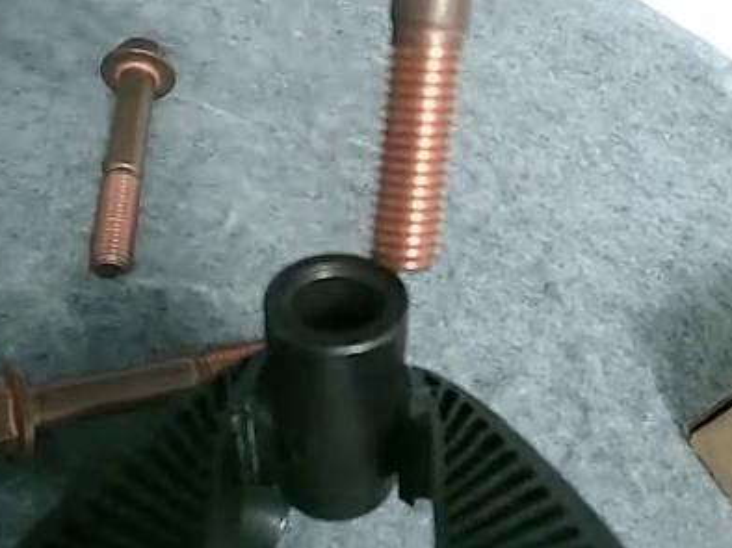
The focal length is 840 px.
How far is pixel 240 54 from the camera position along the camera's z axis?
0.272m

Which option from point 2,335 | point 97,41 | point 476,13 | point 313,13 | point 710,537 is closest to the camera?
point 2,335

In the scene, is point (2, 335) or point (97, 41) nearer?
point (2, 335)

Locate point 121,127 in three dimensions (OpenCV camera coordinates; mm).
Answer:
(-66, -39, 224)

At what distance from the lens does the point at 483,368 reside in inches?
9.12

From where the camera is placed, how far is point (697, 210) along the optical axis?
0.313 meters

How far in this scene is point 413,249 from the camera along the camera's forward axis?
102 mm

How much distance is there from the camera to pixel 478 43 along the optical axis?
1.069 feet

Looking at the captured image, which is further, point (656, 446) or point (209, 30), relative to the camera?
point (209, 30)

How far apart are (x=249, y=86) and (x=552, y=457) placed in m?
0.144

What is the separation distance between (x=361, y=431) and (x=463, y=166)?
0.180 m

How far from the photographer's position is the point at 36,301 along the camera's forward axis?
19.6 cm

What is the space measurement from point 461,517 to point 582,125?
250 millimetres

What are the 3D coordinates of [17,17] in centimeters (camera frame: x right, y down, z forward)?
(-10.3, -7.6, 24.6)

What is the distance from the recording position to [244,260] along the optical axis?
0.734 ft

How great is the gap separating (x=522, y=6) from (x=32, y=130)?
0.216 meters

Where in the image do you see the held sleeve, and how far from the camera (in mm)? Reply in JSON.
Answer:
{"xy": [335, 335], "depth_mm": 103}

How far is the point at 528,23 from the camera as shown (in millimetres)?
347
